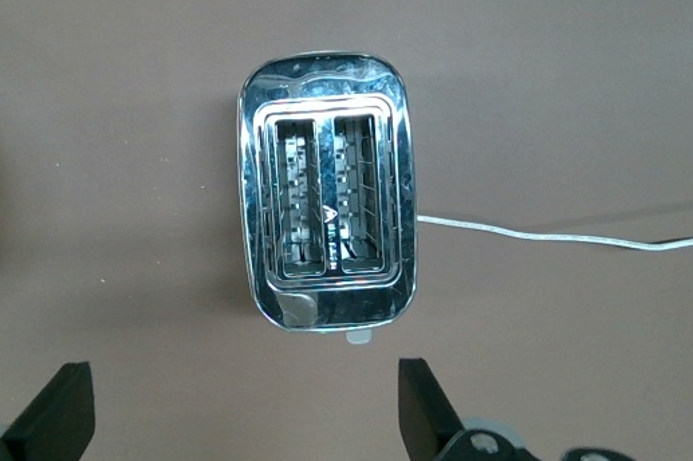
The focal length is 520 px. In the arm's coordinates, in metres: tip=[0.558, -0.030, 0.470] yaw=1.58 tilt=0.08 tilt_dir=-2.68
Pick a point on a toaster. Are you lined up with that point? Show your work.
Toaster: at (329, 192)
Going straight down, the gripper lands at: (277, 232)
Error right in the picture ≈ 0.045 m
Error up in the picture ≈ 0.036 m
Picture right, in the arm's axes = (cos(yaw), sin(yaw)) = (cos(1.58), sin(1.58)) = (-0.009, 1.000)
Picture up, in the arm's axes = (-sin(yaw), cos(yaw)) = (-1.000, -0.009)
Move = error right × picture right + error up × picture up = 0.045 × (-0.009, 1.000) + 0.036 × (-1.000, -0.009) = (-0.036, 0.045) m
Goal = tip + move = (0.558, -0.030) + (-0.036, 0.045) = (0.522, 0.015) m
Length of the move = √((-0.036)² + 0.045²) = 0.058 m
Lined up (within 0.02 m)? 0.058 ≥ 0.02, so no
